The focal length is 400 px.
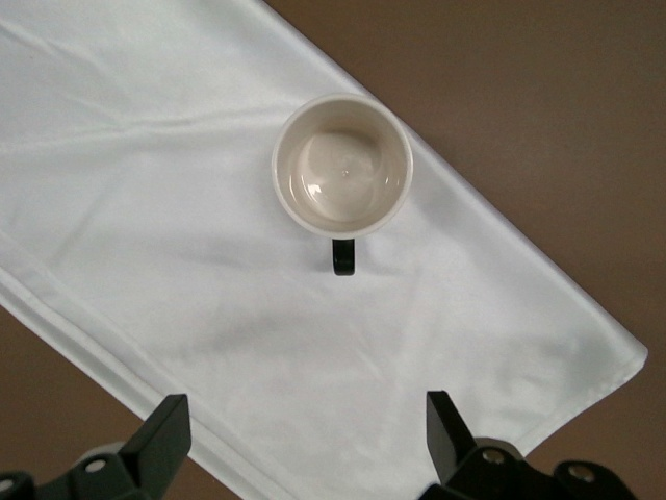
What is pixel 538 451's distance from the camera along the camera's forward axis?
0.332m

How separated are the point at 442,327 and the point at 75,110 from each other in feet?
1.077

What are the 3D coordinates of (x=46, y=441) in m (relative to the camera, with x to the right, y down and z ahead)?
(-0.255, 0.167, 0.352)

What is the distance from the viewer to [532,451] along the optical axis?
33.2 cm

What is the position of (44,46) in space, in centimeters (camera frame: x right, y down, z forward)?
(-21.7, -15.3, 29.7)

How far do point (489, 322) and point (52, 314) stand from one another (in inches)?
14.03

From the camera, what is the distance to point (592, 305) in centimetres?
31.3

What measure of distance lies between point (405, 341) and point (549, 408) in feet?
0.431

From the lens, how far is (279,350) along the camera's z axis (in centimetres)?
33.3

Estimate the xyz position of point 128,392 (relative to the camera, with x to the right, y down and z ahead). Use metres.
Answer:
(-0.176, 0.119, 0.340)

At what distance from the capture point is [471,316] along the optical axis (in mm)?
316

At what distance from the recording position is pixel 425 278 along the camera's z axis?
0.314 m

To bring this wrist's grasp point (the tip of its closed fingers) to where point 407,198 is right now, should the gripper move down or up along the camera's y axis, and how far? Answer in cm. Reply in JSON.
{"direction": "up", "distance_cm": 10.0}

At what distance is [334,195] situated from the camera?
0.978 feet

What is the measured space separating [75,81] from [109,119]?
0.121 ft

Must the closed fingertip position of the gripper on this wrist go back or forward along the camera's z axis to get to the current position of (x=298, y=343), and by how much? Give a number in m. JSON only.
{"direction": "forward", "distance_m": 0.167}

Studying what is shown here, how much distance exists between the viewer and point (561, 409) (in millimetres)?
325

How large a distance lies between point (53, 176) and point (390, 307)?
284 millimetres

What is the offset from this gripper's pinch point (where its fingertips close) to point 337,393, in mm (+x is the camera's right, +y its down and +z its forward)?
(13, 58, 172)

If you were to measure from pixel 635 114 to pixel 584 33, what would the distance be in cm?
7.1

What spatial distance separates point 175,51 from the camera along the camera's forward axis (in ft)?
0.954

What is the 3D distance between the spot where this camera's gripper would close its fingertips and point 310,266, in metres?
0.163
